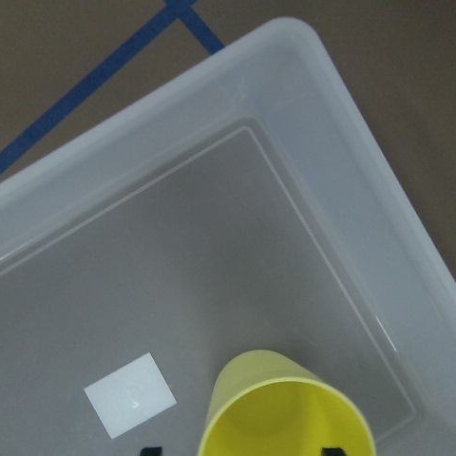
Operator: Tell me the move, in the camera's own directions (left/right, up/down, forward/back), that brings the small white label located at [132, 394] to where the yellow cup located at [272, 408] is. [centimeters] Count left and up and forward as positive.
Robot: -8.5, -0.8, 0.0
Operator: Is the small white label too wide to fit in the gripper, which opens to 2cm?
Robot: Yes.
